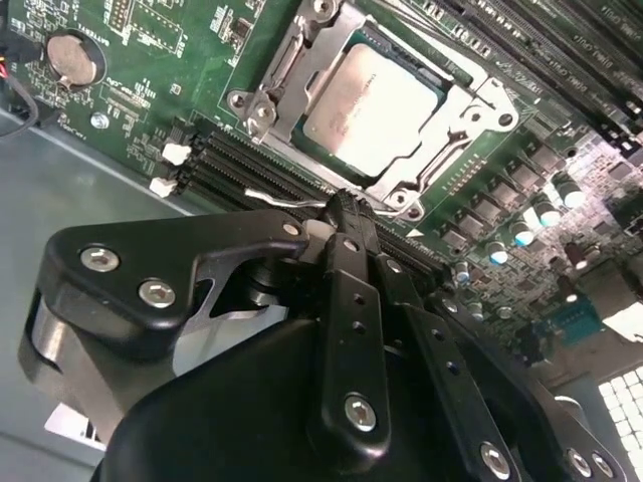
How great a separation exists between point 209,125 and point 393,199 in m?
0.088

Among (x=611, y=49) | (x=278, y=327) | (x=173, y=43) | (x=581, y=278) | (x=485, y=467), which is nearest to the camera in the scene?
(x=485, y=467)

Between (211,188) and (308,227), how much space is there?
87 mm

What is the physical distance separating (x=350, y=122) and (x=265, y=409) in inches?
4.82

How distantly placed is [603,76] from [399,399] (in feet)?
0.452

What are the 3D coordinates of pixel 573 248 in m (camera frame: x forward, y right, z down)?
(0.184, 0.118, 0.004)

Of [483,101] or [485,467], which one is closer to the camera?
[485,467]

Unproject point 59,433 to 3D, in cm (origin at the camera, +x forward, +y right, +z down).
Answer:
(11.8, -7.8, 5.8)

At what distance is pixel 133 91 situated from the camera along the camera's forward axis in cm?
17.3

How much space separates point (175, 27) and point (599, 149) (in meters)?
0.175

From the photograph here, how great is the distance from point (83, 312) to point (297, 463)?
0.138ft

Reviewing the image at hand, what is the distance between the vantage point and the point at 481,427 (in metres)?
0.070

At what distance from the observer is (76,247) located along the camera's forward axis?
0.069m

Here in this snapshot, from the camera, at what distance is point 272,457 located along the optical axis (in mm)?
57

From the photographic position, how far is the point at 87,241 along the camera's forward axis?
2.82 inches

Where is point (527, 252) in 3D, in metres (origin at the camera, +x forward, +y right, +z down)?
(0.193, 0.102, 0.007)

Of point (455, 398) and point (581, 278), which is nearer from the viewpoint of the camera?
point (455, 398)

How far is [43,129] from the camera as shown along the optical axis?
18.5 cm

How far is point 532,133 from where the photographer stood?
15.8 centimetres

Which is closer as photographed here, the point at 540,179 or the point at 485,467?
the point at 485,467

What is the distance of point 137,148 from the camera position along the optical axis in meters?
0.191

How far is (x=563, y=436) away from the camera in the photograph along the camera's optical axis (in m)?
0.083

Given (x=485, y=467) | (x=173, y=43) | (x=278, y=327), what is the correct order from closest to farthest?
(x=485, y=467), (x=278, y=327), (x=173, y=43)
